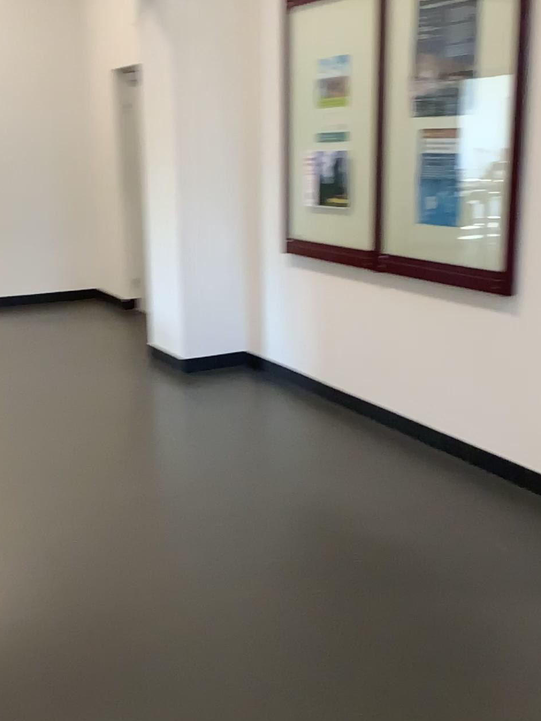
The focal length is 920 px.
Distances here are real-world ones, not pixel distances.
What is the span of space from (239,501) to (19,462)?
1.14m

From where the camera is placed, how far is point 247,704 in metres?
2.39

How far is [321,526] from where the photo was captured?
11.4 feet

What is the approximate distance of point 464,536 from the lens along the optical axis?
3.40 metres

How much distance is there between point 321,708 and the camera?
7.79 feet

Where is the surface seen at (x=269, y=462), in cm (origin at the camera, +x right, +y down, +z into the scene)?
(0, 47, 419)

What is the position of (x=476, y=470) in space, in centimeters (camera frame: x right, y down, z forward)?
(91, 49, 405)

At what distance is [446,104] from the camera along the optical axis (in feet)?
12.9

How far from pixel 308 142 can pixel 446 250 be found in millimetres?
1213

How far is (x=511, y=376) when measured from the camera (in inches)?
151

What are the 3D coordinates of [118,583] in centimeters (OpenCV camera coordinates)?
(-50, 74, 304)

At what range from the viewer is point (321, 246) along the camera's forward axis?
490cm

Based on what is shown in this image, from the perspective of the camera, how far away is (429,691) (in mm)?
2447

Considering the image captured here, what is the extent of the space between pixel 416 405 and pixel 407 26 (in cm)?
174

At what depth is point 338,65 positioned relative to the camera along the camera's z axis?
457 cm

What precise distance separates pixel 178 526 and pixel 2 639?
0.92 metres
